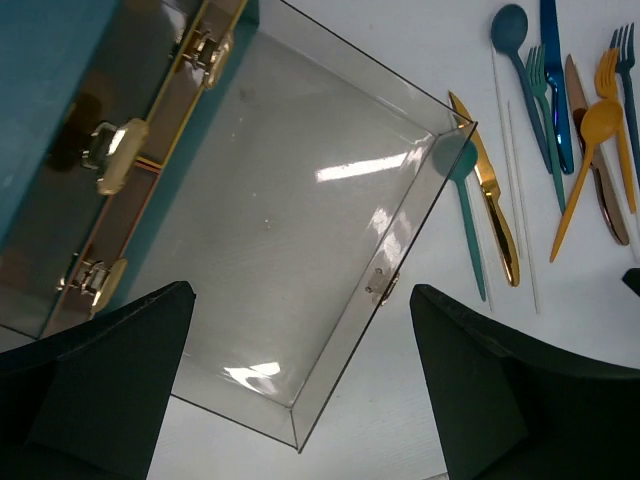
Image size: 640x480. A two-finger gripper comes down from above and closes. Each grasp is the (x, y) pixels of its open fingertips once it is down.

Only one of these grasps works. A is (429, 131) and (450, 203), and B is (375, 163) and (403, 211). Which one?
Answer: A

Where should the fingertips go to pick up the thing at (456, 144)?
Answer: [[435, 126], [462, 175]]

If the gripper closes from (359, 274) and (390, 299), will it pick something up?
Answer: Yes

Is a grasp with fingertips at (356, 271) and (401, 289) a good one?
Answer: Yes

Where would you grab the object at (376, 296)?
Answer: [[356, 285], [401, 277]]

